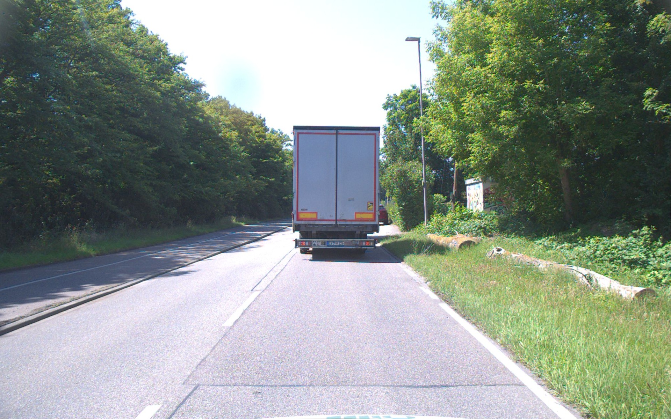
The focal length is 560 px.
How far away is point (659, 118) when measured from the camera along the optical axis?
16.3m

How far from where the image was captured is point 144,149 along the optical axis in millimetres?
34003

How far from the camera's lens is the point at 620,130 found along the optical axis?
1607 centimetres

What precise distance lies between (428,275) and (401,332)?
5196 mm

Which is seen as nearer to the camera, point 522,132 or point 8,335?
point 8,335

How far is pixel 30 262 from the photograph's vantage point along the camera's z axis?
17.1 meters

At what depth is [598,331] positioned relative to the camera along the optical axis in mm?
5881

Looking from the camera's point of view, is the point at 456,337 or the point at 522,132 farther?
the point at 522,132

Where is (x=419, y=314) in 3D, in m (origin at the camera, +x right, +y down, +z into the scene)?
(1.12, 1.47, 8.01)

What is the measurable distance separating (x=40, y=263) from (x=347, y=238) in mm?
9600

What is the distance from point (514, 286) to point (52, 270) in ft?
44.9

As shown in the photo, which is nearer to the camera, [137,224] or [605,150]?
[605,150]

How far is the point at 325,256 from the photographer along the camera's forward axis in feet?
57.9

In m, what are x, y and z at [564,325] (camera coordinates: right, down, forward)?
(2.37, 1.20, 5.96)

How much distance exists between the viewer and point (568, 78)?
16180mm

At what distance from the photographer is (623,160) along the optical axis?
16412 millimetres

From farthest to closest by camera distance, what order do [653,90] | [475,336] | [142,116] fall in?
1. [142,116]
2. [653,90]
3. [475,336]

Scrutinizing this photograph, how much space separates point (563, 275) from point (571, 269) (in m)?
0.23

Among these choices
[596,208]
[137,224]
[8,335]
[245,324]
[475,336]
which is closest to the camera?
[475,336]

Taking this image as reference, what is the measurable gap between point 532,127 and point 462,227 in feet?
13.2

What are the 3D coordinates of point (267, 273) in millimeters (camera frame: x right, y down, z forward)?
(-1709, 1517, 13210)

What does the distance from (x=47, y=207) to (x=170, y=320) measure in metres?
22.1

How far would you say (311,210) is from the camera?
16089mm
